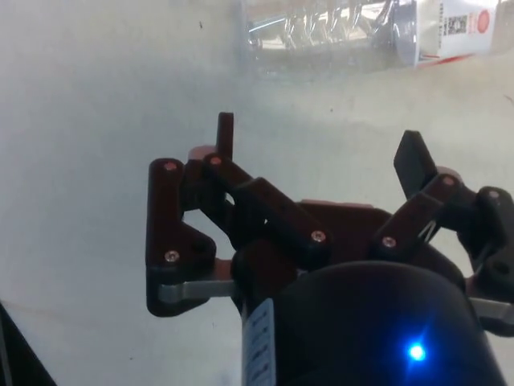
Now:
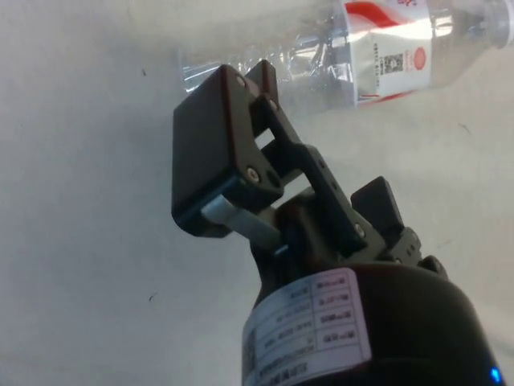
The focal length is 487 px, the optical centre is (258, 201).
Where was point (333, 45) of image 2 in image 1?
[400, 2]
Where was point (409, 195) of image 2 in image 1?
[448, 166]
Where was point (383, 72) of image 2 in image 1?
[446, 33]
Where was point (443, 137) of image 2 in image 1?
[489, 108]
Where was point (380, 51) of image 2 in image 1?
[445, 11]
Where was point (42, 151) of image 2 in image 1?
[96, 98]
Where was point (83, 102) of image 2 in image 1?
[141, 51]
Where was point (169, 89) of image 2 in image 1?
[226, 43]
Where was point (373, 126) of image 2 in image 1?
[421, 93]
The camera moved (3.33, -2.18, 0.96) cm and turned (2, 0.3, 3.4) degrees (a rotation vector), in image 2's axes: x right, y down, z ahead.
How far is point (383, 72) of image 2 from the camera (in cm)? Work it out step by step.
Match in image 1: (446, 33)
Lens distortion: small
Corrected for the turn = (446, 33) rotated by (-2, -0.3, -3.4) degrees = (431, 42)
Shift in x = 431 - 383 = 48 px
Pixels from centre = 431 - 258 = 173 px
Depth = (focal length * move right - pixels from centre * move ahead) / shift = (487 * 3.33 - 173 * 0.96) / 48 = (1621.71 - 166.08) / 48 = 1455.63 / 48 = 30.3 cm
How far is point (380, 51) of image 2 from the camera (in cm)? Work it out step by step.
Match in image 1: (445, 11)
Lens distortion: small
Corrected for the turn = (445, 11) rotated by (-2, -0.3, -3.4) degrees = (429, 20)
Shift in x = 429 - 380 = 49 px
Pixels from centre = 429 - 258 = 171 px
Depth = (focal length * move right - pixels from centre * move ahead) / shift = (487 * 3.33 - 171 * 0.96) / 49 = (1621.71 - 164.16) / 49 = 1457.55 / 49 = 29.7 cm
